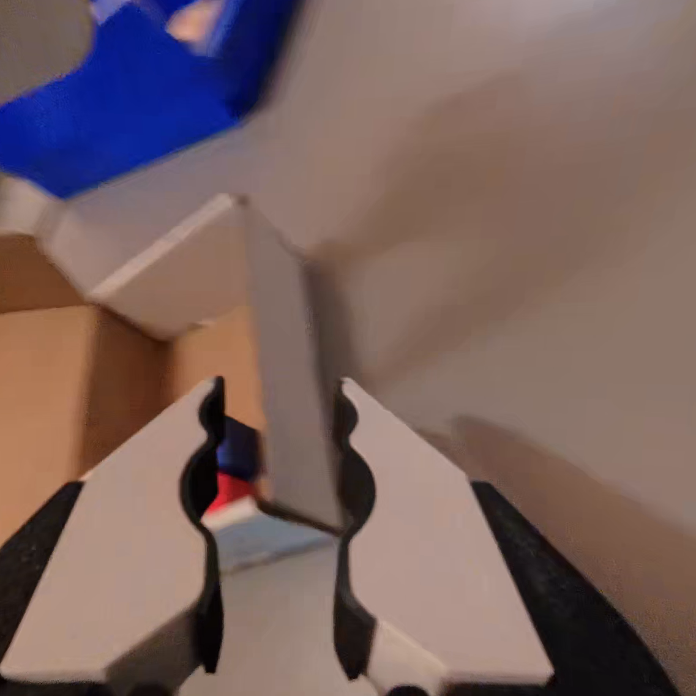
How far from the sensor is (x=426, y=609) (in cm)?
6.8

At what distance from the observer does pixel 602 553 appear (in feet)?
0.491

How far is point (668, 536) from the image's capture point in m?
0.145

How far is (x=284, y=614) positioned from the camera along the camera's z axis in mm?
181

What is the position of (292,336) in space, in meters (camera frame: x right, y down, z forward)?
(-0.026, -0.003, 0.223)

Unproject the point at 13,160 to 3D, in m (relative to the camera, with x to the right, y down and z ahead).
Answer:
(-0.315, -0.172, 0.460)

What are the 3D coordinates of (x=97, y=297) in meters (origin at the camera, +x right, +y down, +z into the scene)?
(-0.138, -0.026, 0.262)

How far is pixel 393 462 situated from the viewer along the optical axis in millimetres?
100

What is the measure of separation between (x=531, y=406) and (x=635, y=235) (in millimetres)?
69

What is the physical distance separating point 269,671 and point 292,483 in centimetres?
8.0

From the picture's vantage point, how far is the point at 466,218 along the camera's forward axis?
0.238m

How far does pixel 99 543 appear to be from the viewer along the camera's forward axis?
0.236 ft

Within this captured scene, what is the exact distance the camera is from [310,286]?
26.6 cm

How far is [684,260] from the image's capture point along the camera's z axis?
18.5 cm

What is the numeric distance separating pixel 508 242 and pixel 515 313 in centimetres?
3.4
